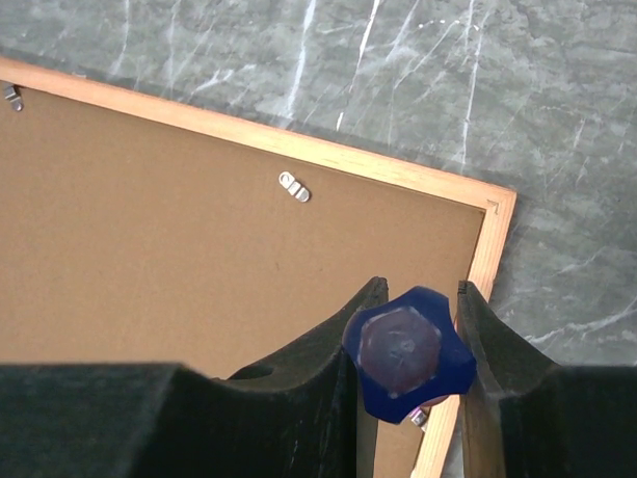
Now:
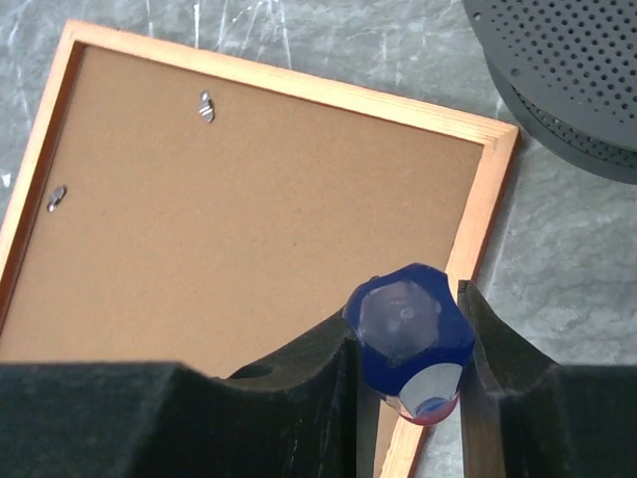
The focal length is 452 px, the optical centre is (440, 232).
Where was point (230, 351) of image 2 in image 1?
hidden
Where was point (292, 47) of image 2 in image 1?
[478, 88]
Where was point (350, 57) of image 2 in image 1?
[539, 129]
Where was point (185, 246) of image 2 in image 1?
[297, 255]
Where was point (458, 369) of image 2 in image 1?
moved
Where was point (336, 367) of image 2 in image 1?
on the gripper
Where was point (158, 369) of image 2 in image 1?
on the gripper
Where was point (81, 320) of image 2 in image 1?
[145, 284]
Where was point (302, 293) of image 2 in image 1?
hidden
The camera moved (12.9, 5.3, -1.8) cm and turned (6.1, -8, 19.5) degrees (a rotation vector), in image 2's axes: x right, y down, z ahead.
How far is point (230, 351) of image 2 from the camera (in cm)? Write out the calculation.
Same point in image 1: hidden, so can't triangulate
Depth by eye ≈ 27.0 cm
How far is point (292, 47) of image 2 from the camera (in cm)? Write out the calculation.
Same point in image 1: (478, 88)
Lens distortion: small
Without the rotation = (478, 88) rotated by (-6.1, 8, -19.5) degrees = (497, 122)
Parallax in x = 497 − 292 = 205 px
Pixels from centre = 497 − 440 = 57 px
Depth = (focal length × move right − pixels from centre × move ahead) / parallax = (452 × 12.9 − 57 × (-1.8)) / 205 = (5830.8 − (-102.6)) / 205 = 5933.4 / 205 = 28.9 cm
